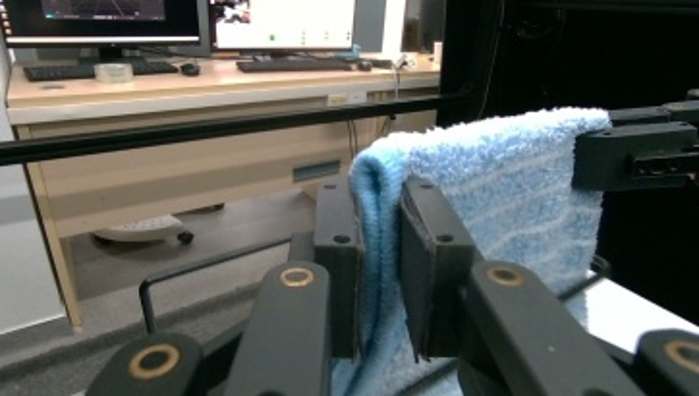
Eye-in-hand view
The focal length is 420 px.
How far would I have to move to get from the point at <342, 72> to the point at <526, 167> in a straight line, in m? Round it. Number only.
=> 1.50
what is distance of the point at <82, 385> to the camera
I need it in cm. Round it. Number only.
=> 111
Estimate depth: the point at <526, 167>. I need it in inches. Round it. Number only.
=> 5
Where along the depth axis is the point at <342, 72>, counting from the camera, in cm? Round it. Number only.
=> 157
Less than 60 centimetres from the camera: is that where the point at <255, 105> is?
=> no
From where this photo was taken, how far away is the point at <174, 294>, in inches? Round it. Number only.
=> 57
